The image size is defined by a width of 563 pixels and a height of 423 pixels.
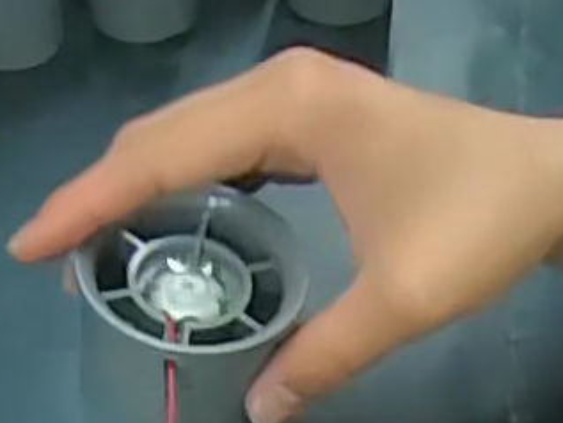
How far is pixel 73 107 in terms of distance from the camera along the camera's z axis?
42.8cm

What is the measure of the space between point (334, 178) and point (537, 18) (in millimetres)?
260

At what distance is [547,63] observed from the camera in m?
0.457

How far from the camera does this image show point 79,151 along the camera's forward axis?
41.5cm

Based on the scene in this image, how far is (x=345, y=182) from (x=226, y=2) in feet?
0.817

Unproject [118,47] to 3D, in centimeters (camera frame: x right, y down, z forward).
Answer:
(-6.9, -6.9, 45.5)

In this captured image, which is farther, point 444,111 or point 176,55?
point 176,55

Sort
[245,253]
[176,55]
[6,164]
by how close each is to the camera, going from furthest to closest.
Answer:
[176,55] → [6,164] → [245,253]

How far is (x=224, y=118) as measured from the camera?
24.9 cm

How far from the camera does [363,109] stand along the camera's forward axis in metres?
0.250

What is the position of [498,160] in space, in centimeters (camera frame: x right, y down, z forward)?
(5.2, -1.2, 26.4)

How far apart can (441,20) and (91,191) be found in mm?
261

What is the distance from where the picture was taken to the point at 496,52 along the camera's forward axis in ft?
1.519

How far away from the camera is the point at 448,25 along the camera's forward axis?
47.3 cm

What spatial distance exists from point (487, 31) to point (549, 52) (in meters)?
0.028

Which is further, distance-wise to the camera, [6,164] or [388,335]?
[6,164]

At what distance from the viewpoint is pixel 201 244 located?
27.6cm

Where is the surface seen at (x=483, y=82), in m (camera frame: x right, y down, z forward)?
(0.083, -0.053, 0.450)

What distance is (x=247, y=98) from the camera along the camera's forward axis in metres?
0.251

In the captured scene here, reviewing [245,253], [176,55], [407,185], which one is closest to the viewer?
[407,185]

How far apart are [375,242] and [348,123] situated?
28mm

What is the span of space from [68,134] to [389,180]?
202mm

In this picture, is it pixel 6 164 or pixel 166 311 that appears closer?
pixel 166 311
